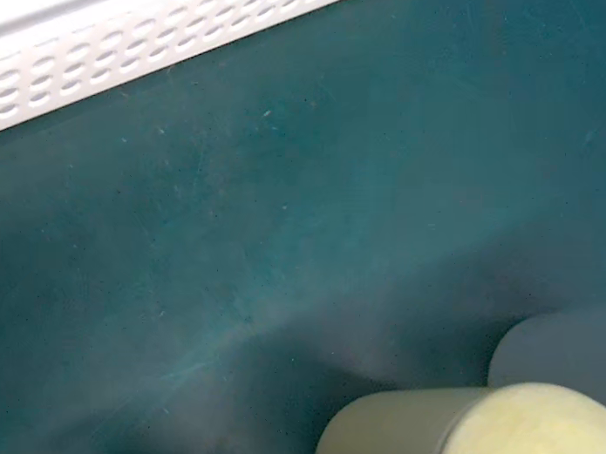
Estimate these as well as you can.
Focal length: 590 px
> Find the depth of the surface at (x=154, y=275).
About 25.3 centimeters.
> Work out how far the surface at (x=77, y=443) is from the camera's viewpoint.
About 22.6 centimeters.
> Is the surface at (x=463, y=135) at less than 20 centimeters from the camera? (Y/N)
N.
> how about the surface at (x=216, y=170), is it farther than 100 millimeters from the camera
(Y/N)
Y.
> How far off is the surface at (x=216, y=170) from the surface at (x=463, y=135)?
About 13.3 centimeters.
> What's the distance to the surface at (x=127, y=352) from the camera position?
About 24.1 centimeters.
